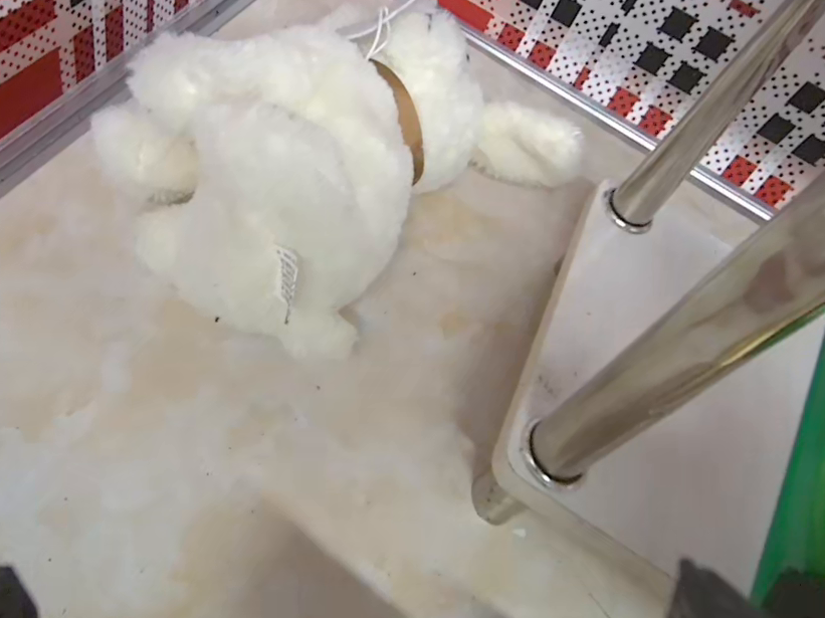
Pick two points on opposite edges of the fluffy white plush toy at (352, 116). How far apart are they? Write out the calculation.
True size ≈ 21.3 cm
Edges: (155, 272), (462, 31)
Size in pixels = √((462 − 155)² + (272 − 31)²) = 390 px
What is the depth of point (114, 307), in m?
0.357
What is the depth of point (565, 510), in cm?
28.6
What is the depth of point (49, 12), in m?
0.427
